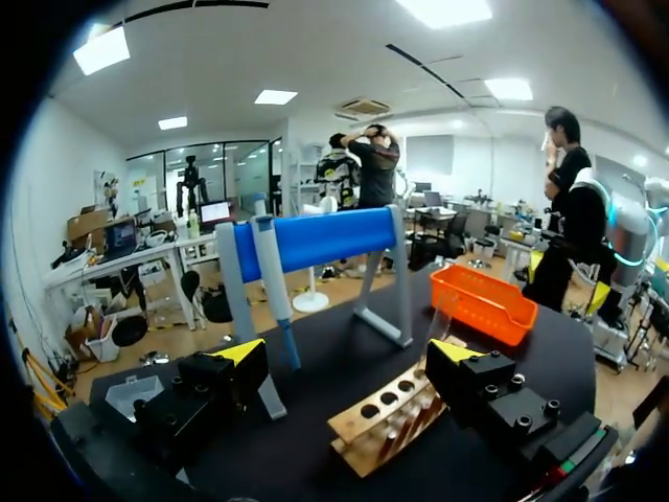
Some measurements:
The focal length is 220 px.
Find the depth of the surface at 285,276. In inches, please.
It's 101.9 in away.
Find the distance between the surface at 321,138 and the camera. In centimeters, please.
Depth: 458.2 cm.
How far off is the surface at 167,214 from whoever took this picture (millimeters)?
Depth: 2988 mm.
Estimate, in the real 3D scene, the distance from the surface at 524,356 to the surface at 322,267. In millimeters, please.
It comes to 2515 mm.
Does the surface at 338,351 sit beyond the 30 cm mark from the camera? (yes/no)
yes
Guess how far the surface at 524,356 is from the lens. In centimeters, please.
Roughly 34.1 cm from the viewpoint.
